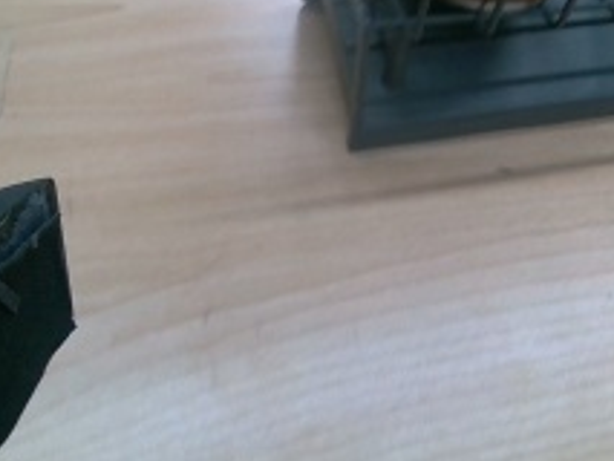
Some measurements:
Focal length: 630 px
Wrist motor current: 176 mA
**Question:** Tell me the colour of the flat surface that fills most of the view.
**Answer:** Light beige

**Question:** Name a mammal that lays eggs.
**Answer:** The platypus is a mammal that lays eggs.

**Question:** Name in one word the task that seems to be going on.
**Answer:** Unclear

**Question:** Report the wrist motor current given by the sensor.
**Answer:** The wrist motor current is 176 mA.

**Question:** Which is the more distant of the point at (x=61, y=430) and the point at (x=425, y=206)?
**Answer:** point at (x=425, y=206)

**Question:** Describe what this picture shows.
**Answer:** A blurry close-up of a light wood-grain surface with part of a dark rack-like object with a wire frame at the top right and a black gripper part at the left edge.

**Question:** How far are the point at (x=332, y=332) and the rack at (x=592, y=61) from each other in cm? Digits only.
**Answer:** 16

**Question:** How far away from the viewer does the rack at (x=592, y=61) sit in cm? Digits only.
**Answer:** 25

